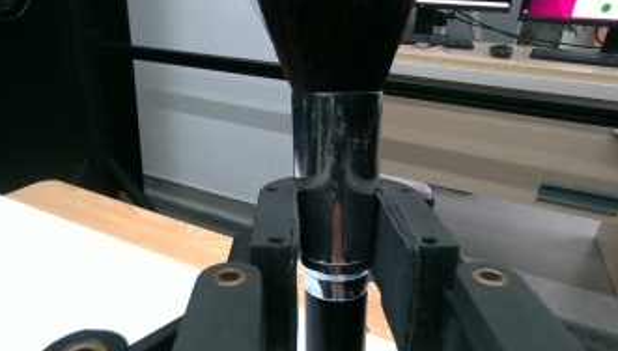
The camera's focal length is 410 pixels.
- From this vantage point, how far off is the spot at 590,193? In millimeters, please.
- about 1164 mm
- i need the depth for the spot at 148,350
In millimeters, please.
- about 62 mm
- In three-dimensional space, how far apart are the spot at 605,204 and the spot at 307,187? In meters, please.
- about 1.360 m
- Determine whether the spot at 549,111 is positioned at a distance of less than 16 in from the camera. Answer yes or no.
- no
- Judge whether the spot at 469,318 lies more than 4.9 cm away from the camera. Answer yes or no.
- yes
